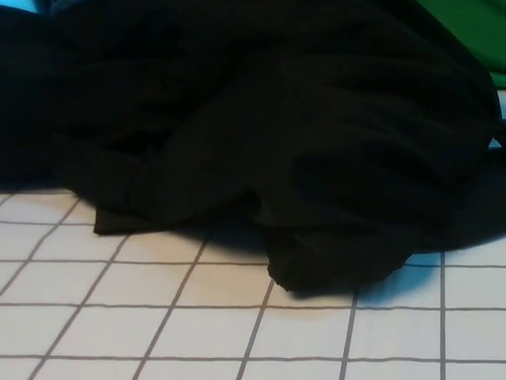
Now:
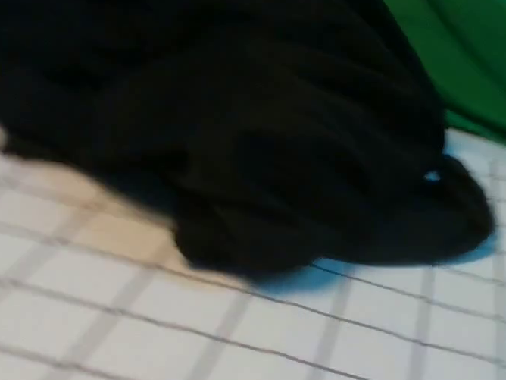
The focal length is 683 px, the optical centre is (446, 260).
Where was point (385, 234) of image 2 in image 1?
[468, 214]
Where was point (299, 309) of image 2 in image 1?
[407, 311]
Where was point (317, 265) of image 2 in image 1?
[410, 264]
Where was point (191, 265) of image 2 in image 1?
[294, 296]
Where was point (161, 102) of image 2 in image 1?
[223, 151]
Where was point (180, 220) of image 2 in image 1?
[270, 255]
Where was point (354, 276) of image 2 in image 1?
[448, 264]
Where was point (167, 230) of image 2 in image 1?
[262, 268]
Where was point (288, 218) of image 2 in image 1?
[371, 226]
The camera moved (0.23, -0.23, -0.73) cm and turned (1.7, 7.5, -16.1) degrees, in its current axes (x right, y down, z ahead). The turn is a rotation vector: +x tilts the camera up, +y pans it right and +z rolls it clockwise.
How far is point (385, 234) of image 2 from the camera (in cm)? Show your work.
In image 1: (468, 214)
Lens distortion: small
With the camera's turn undone = (468, 214) rotated by (-1.7, -7.5, 16.1) degrees = (389, 229)
Parallax in y = 229 − 234 = -5 px, too small to triangulate
Estimated depth ≈ 42.2 cm
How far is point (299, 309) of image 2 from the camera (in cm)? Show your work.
In image 1: (407, 311)
Lens distortion: small
With the camera's turn undone = (407, 311) rotated by (-1.7, -7.5, 16.1) degrees = (301, 307)
Parallax in x = 301 − 299 = 2 px, too small to triangulate
Estimated depth ≈ 35.8 cm
